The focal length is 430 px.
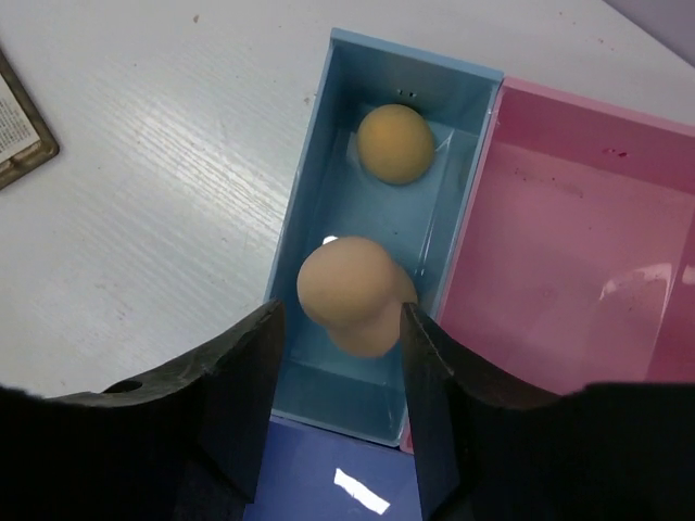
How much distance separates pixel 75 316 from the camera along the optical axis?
0.26m

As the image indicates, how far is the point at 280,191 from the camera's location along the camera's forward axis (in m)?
0.25

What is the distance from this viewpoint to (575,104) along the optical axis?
17.4 cm

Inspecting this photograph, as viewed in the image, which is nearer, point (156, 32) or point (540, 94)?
point (540, 94)

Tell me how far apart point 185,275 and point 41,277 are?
0.294 feet

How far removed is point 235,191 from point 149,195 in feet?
0.17

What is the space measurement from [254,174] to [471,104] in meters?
0.13

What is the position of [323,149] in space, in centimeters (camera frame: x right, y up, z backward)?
(-1.7, 5.5, -21.5)

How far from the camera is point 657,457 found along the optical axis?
0.03 meters

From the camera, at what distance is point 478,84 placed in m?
0.18

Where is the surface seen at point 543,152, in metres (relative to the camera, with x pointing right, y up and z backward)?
(0.108, 0.061, -0.245)

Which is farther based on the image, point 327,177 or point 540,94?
point 327,177

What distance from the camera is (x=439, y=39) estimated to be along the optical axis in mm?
247

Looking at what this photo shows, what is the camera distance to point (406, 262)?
0.25m

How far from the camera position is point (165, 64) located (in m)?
0.25

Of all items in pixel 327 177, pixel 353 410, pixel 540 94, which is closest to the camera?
pixel 540 94

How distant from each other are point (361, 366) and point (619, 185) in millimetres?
185

